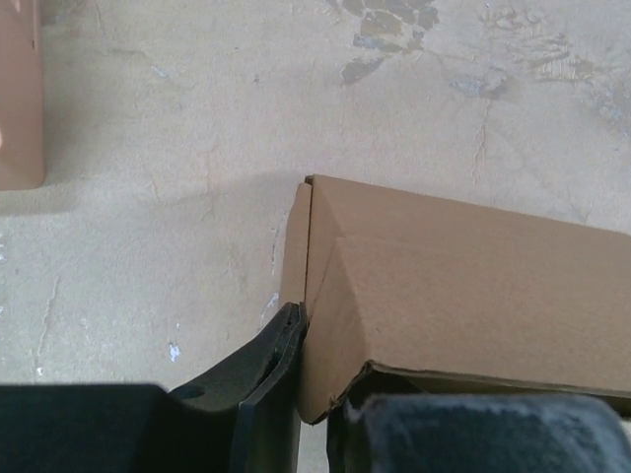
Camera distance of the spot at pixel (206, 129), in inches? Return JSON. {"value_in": 9.3}
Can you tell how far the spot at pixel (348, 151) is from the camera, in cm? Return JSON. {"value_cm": 25.0}
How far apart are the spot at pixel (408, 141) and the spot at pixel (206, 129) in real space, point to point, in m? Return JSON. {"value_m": 0.120}
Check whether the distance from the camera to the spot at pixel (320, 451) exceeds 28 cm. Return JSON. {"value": false}
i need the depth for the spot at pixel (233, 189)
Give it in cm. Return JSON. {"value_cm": 23.1}
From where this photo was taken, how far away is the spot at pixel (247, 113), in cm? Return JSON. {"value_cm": 24.2}
